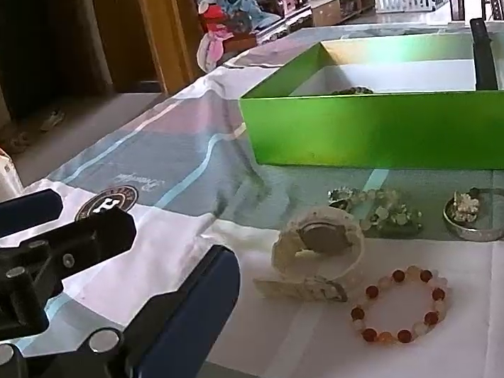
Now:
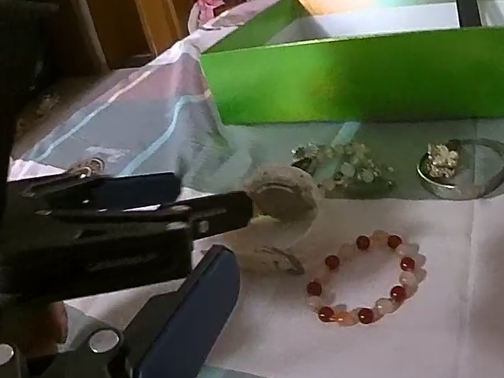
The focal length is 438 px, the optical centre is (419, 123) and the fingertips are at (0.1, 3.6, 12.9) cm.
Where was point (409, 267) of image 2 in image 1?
[440, 297]
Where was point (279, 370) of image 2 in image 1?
out of view
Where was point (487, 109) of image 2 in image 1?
[502, 162]
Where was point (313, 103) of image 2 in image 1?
[344, 150]
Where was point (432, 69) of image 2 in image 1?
[454, 125]
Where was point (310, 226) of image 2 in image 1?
[354, 261]
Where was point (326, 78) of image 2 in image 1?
[357, 128]
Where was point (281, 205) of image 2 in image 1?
[325, 241]
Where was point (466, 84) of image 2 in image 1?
[483, 140]
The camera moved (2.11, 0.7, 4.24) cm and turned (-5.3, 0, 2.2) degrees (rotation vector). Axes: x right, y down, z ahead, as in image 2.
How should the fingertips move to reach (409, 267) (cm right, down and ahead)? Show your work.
Match in image 1: (440, 297)
Lens distortion: small
Without the rotation = (440, 297) rotated by (5.3, 0, -2.2) degrees = (445, 251)
Shift in x = 445 - 409 = 36 px
Pixels from centre = 445 - 419 = 26 px
Depth = (focal length * move right - pixels from centre * move ahead) / shift = (438 * 2.11 - 26 * 4.24) / 36 = (924.18 - 110.24) / 36 = 813.94 / 36 = 22.6 cm
Right of the camera ~ -0.6 cm
Down from the camera ~ 7.7 cm
Offset = (right, down, depth) - fingertips = (-0.6, 7.7, 22.6) - (0.1, 3.6, 12.9) = (-0.7, 4.1, 9.7) cm
Between the fingers? no
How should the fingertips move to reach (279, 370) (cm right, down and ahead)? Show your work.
Match in image 1: out of view, so can't triangulate
Depth ~ 16.9 cm
Right of the camera ~ -6.4 cm
Down from the camera ~ 11.3 cm
Offset = (right, down, depth) - fingertips = (-6.4, 11.3, 16.9) - (0.1, 3.6, 12.9) = (-6.5, 7.7, 4.0) cm
Between the fingers? no
